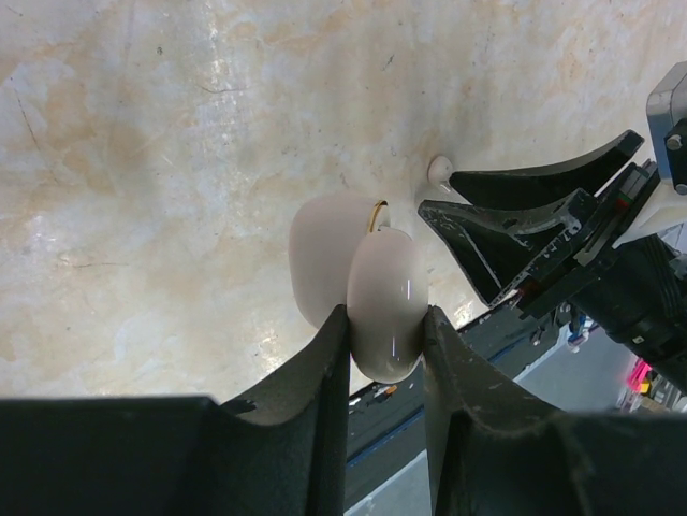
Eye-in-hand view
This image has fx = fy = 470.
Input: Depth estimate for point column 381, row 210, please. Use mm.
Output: About 142 mm from the camera.
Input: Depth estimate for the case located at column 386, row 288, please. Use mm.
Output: About 121 mm from the camera.
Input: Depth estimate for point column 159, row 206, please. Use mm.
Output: About 214 mm from the camera.
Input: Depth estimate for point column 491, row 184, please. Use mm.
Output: About 293 mm from the camera.
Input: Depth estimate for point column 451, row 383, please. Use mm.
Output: About 86 mm from the camera.
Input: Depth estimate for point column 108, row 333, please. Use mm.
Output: About 223 mm from the camera.
